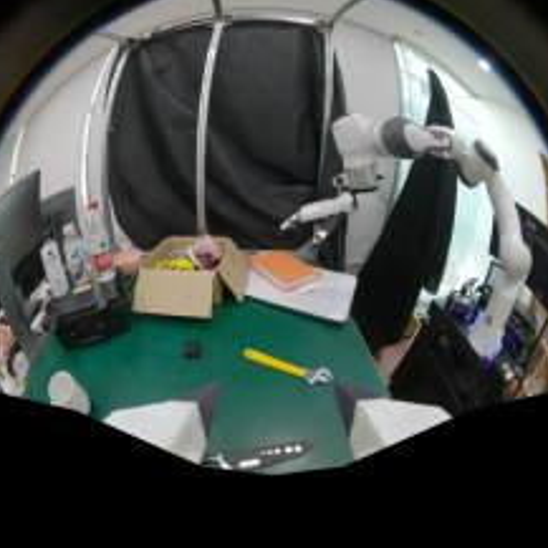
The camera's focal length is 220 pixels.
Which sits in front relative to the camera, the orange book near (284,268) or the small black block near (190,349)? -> The small black block is in front.
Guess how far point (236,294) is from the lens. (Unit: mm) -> Roughly 616 millimeters.
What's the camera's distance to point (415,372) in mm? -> It's roughly 758 millimeters from the lens.
